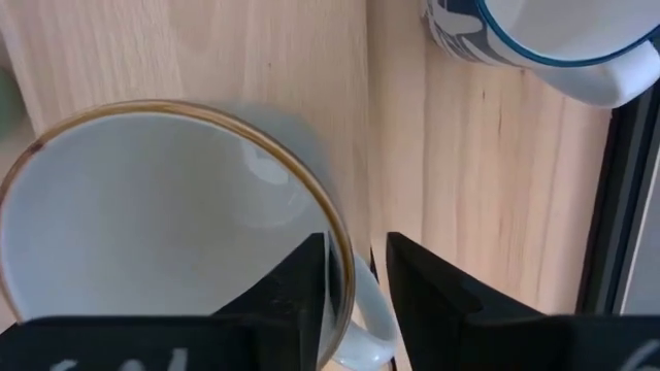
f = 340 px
To line up the gripper with the blue mug at (579, 40), which way, right or left, should the blue mug at (579, 40) be moved in the camera's view?
(A) right
(B) left
B
Suppose the blue mug at (579, 40) was the goal and the gripper had been traveling to the right as the camera sees it. Has it overshot or stopped short?
(A) stopped short
(B) overshot
A
